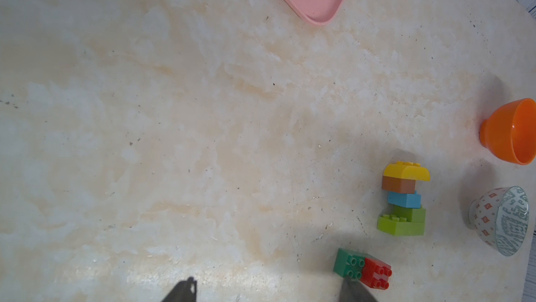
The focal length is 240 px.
The horizontal offset in the image from the tool tip to the pink tray seen at (314, 2) is 65 mm right.
In the pointing direction, the distance still to close between the jaws and the pink tray seen at (314, 2) is 278 mm.
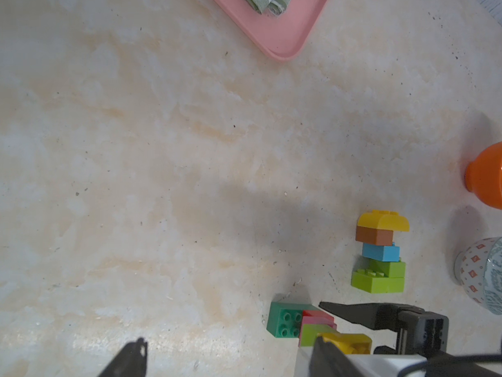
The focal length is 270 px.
The horizontal offset in the image from the tool tip to the pink tray seen at (279, 34) is 64 mm right.
In the pointing direction, the distance still to close between the jaws and the pink tray seen at (279, 34) is 287 mm.
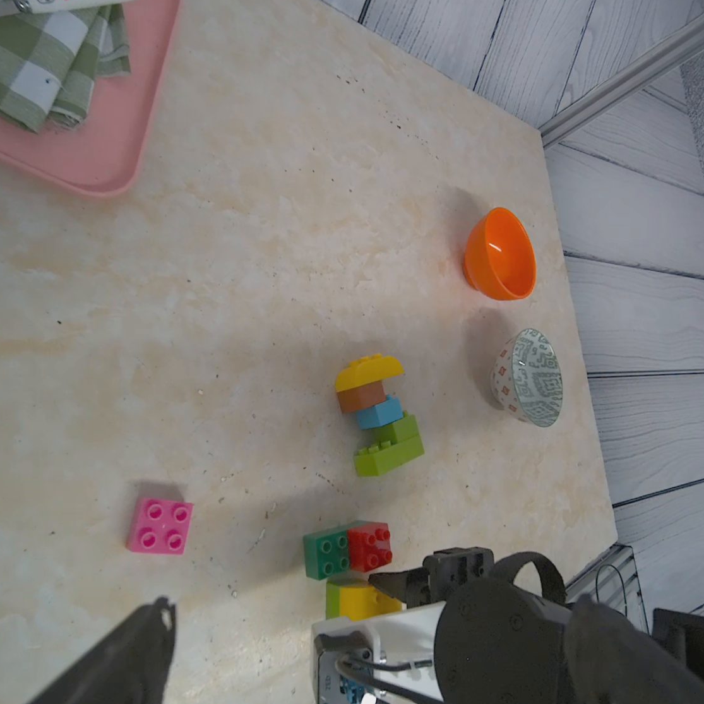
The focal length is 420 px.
The horizontal offset in the image from the tool tip to the pink brick seen at (163, 518) is 128 mm left.
In the pointing direction, the distance still to close between the jaws and the pink brick seen at (163, 518) is 144 mm.
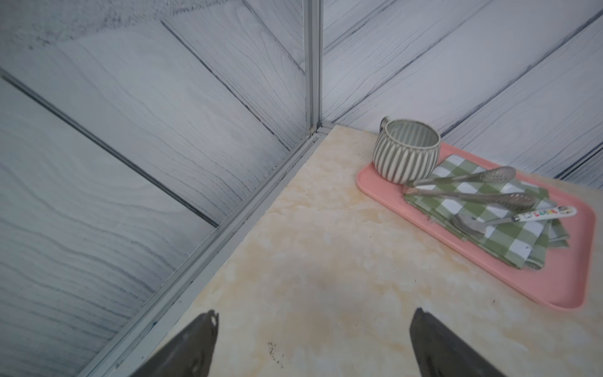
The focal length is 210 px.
The horizontal offset in the image from the tool tip to the white patterned ceramic bowl seen at (407, 147) is 144 mm right.
In the pointing direction, the distance still to close between the jaws and the white patterned ceramic bowl seen at (407, 147) is 246 mm.
